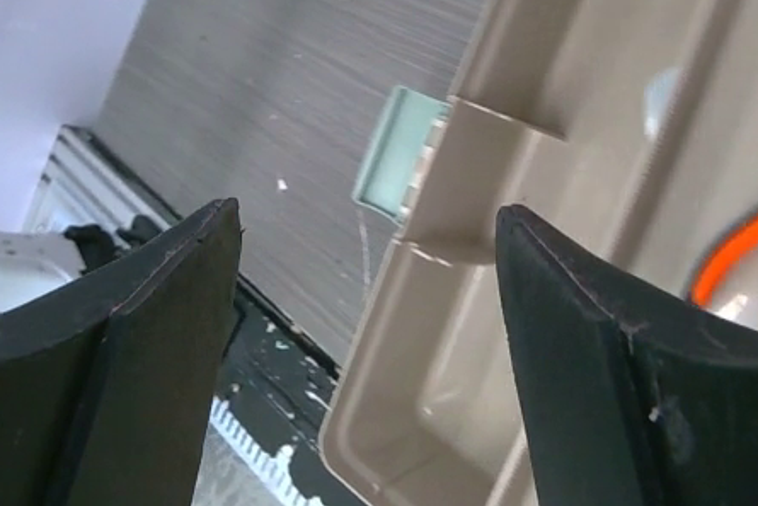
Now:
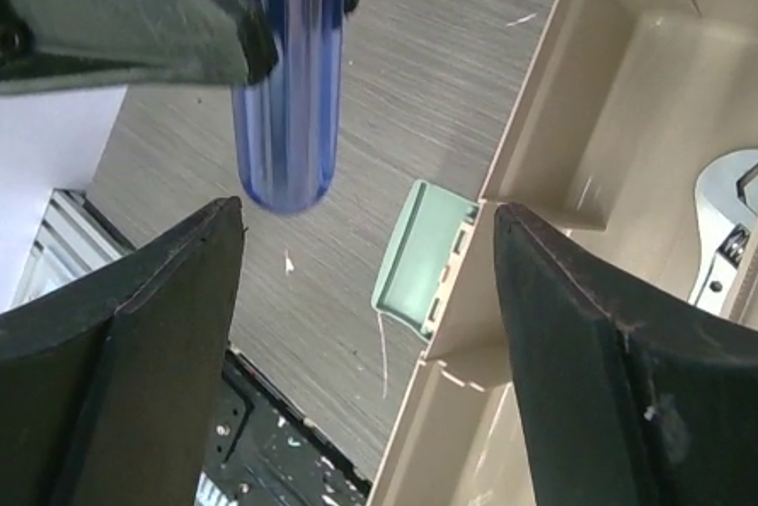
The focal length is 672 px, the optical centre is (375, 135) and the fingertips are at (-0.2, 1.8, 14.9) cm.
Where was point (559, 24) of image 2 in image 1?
out of view
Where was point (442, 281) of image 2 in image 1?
[415, 171]
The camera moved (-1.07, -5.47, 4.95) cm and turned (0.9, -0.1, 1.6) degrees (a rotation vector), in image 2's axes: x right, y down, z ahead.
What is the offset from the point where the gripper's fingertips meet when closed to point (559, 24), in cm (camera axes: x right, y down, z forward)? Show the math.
Match in image 1: out of view, so can't triangulate
Depth by eye ≈ 37.9 cm
Right of the camera = (x - centre x) · depth / focal length = (559 - 375) · 37.9 / 672 = 10.4 cm
Down from the camera = (y - centre y) · depth / focal length = (24 - 135) · 37.9 / 672 = -6.3 cm
From the fingertips = (right, down, depth) - fingertips = (10.4, -6.3, 37.9) - (-0.2, 1.8, 14.9) = (10.6, -8.1, 23.0) cm
Between the fingers? no
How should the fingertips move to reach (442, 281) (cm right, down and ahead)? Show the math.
Match in image 1: (415, 171)
Lens distortion: small
Corrected for the turn = (415, 171) rotated by (-0.9, 0.1, -1.6) degrees = (417, 180)
Parallax in y = 180 - 281 = -101 px
Pixels from centre = 180 - 135 = 45 px
Depth = (focal length · move down - pixels from centre · move ahead) / parallax = (672 · (-5.47) - 45 · 4.95) / (-101) = (-3675.84 - 222.75) / (-101) = -3898.59 / (-101) = 38.6 cm
Right of the camera = (x - centre x) · depth / focal length = (442 - 375) · 38.6 / 672 = 3.8 cm
Down from the camera = (y - centre y) · depth / focal length = (281 - 135) · 38.6 / 672 = 8.4 cm
From the fingertips = (right, down, depth) - fingertips = (3.8, 8.4, 38.6) - (-0.2, 1.8, 14.9) = (4.0, 6.6, 23.7) cm
Between the fingers? no
